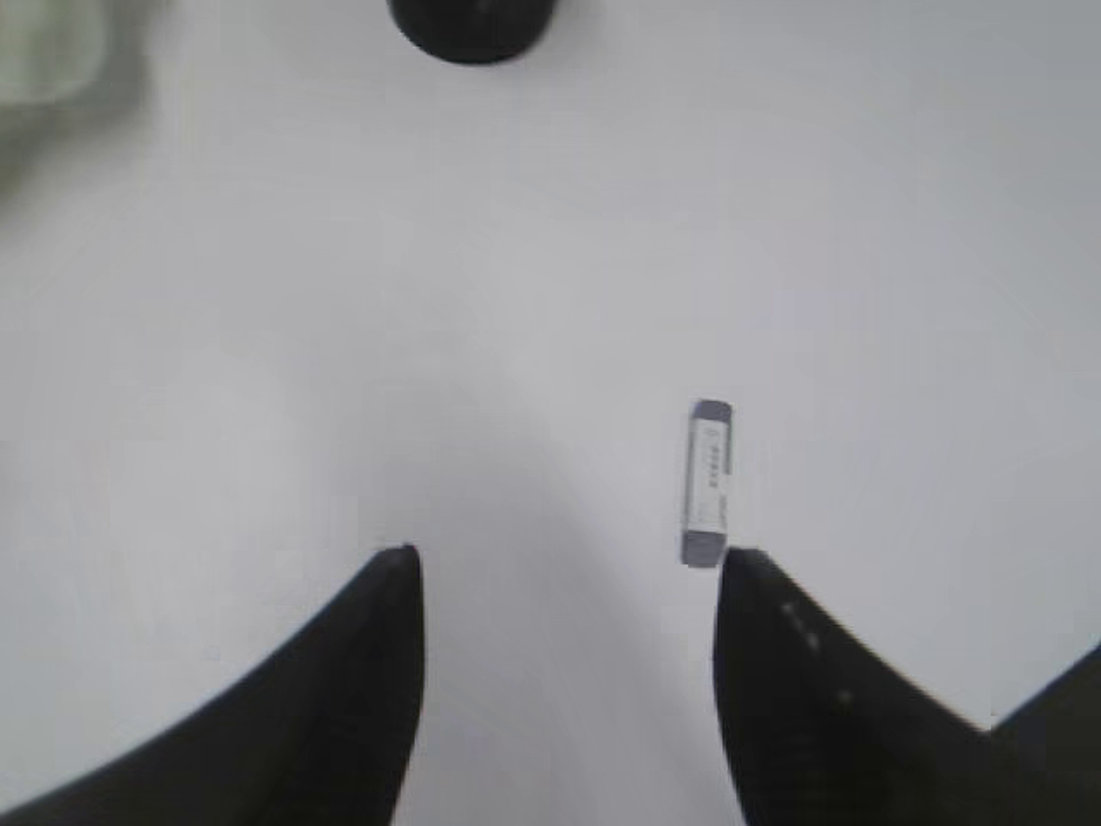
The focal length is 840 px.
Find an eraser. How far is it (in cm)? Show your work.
Location: (706, 484)
Edges: (702, 568), (712, 400)
Size in pixels = sqrt((712 - 702)**2 + (568 - 400)**2) = 168 px
Real size ~ 6.4 cm
Distance = focal length * real size / size in pixels = 840 * 6.4 / 168 = 32.0 cm
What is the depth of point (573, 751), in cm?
29.0
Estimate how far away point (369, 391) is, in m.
0.314
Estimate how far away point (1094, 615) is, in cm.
34.0
